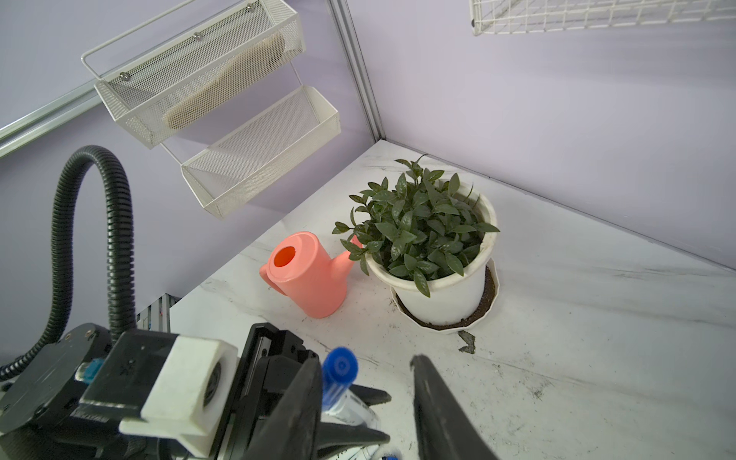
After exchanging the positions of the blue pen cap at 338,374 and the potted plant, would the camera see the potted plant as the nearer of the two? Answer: Yes.
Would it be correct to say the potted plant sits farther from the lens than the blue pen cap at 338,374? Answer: Yes.
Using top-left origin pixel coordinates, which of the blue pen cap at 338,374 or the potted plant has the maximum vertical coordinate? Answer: The blue pen cap.
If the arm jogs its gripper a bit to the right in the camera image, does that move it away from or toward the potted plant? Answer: Toward.
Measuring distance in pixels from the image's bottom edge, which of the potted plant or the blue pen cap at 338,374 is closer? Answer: The blue pen cap.
